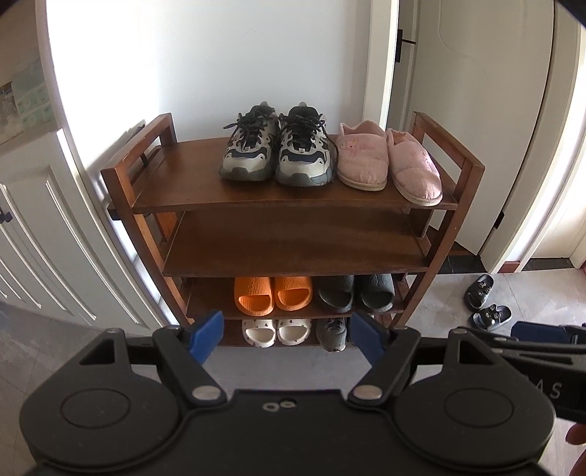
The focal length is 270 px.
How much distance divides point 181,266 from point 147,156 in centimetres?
30.2

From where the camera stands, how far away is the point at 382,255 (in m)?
0.646

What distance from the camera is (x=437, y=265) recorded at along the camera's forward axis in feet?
2.022

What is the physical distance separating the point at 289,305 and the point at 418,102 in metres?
1.199

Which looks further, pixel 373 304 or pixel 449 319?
pixel 449 319

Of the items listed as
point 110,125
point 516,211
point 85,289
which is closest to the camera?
point 110,125

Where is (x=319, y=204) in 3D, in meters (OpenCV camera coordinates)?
(0.046, -0.079, 0.479)

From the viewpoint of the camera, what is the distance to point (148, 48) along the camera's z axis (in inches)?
21.19

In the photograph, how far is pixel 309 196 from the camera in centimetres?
47.5

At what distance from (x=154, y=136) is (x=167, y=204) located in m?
0.210

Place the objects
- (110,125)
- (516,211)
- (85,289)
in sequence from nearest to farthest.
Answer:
(110,125)
(85,289)
(516,211)

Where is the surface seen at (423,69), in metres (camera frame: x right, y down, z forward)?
(0.645, -0.896, 1.031)

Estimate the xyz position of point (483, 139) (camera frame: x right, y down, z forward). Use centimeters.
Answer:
(88.9, -51.7, 97.6)

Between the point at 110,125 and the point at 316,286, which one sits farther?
the point at 316,286

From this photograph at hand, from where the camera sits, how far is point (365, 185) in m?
0.482

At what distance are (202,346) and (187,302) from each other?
0.726m

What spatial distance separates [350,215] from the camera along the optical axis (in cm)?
73.1

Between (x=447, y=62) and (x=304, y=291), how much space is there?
1.219m

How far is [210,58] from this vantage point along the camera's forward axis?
0.591 metres

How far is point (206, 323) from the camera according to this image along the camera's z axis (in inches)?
4.64

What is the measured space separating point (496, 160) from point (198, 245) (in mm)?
1300

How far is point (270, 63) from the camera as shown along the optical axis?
0.618 meters

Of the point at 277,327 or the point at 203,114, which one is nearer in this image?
the point at 203,114
